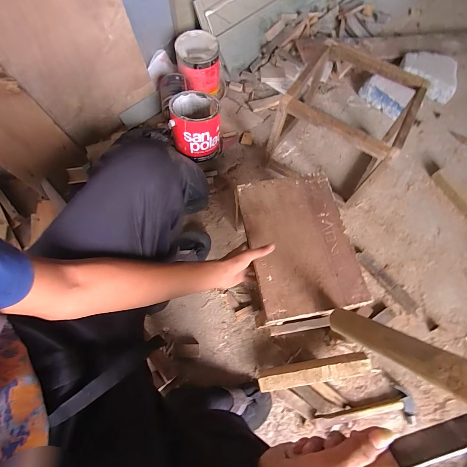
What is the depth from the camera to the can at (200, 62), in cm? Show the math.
Edges: (197, 29), (197, 91)
Real span across the view ~ 22.5 cm
Apparent span = 91 - 29 = 62 px
Focal length ~ 270 px
Distance = focal length * real span / apparent span = 270 * 22.5 / 62 = 98.0 cm
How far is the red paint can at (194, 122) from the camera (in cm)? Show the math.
Edges: (195, 90), (195, 161)
Real span across the view ~ 22.4 cm
Apparent span = 161 - 90 = 71 px
Distance = focal length * real span / apparent span = 270 * 22.4 / 71 = 85.2 cm
